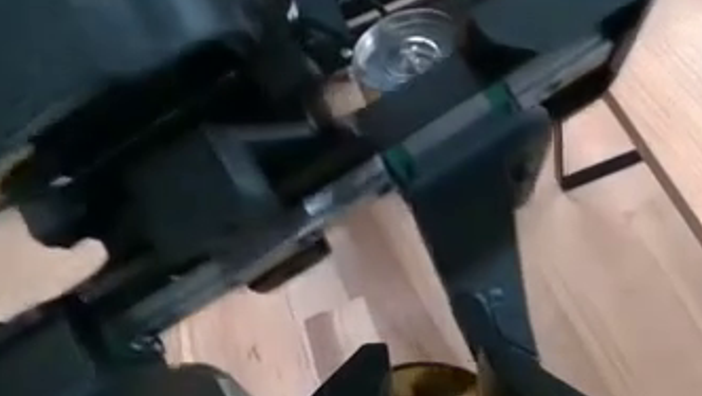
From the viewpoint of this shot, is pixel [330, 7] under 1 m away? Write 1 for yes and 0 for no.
1
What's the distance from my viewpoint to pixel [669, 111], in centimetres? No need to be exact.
Somewhere near 30 cm.
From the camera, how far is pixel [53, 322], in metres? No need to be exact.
0.13 m or so.
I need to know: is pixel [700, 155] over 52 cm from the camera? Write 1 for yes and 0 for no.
0
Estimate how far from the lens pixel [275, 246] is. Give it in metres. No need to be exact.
Roughly 0.14 m.
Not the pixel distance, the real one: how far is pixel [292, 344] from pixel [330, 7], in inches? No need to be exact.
I get 12 in.
